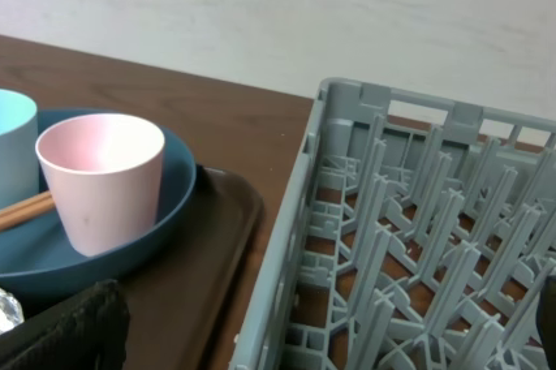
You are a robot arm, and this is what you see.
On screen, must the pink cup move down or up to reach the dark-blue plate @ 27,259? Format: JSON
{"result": "down"}
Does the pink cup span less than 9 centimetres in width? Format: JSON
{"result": true}
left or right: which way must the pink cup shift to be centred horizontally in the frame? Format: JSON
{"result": "right"}
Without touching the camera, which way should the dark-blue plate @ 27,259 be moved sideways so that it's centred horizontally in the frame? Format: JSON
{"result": "right"}
